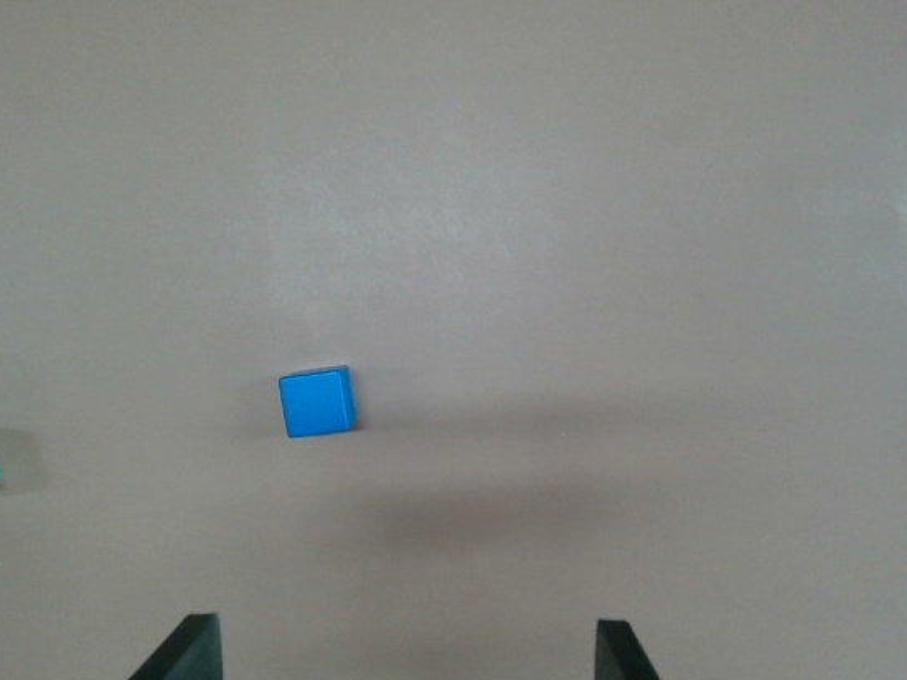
> From this vantage point, how far off is the blue block seen at 317,396, in mm?
Approx. 508 millimetres
> How far left or right should I steer the arm to line up with the blue block seen at 317,396, in mm?
Left by 96 millimetres
